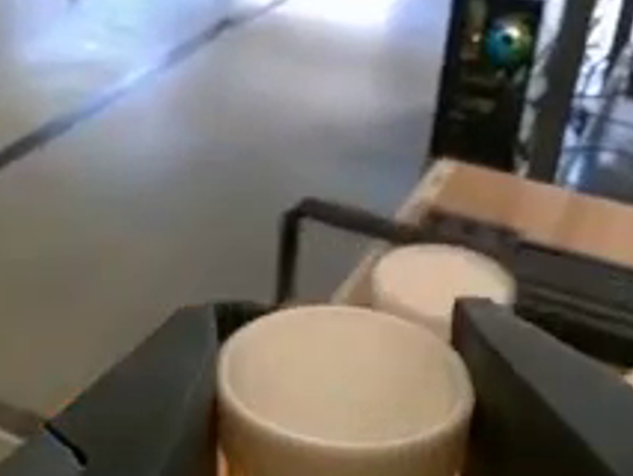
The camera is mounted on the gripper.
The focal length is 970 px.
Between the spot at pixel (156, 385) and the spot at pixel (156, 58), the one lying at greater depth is the spot at pixel (156, 58).
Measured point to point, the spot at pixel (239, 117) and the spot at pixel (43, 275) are 0.9 meters apart.
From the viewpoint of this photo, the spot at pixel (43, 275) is 1.9 meters away.
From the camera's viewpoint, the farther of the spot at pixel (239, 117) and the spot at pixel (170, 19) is the spot at pixel (170, 19).
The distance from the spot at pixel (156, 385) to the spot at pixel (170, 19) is 3.4 meters.
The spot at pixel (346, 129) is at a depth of 2.7 meters.
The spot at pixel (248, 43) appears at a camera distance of 3.2 meters.
